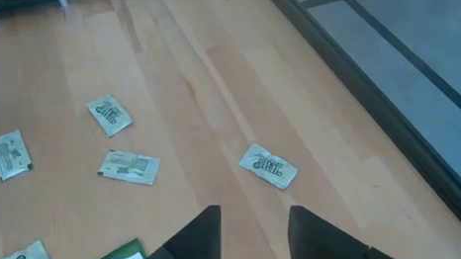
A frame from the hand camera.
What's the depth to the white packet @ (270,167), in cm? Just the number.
35.6
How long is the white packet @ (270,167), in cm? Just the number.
5.8
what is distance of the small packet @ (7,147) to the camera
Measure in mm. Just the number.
360
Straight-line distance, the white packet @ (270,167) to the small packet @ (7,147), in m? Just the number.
0.296
